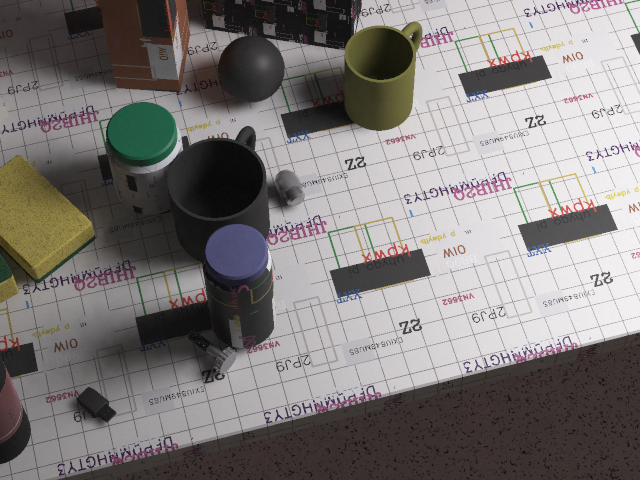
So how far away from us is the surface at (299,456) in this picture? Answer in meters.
2.19

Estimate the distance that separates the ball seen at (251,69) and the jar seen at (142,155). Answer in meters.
0.16

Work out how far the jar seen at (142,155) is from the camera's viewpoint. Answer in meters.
1.37

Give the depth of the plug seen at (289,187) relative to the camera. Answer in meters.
1.45

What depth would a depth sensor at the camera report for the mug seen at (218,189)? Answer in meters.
1.46

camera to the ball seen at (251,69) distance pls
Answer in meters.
1.47

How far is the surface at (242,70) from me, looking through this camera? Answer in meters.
1.47

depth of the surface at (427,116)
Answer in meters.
1.51

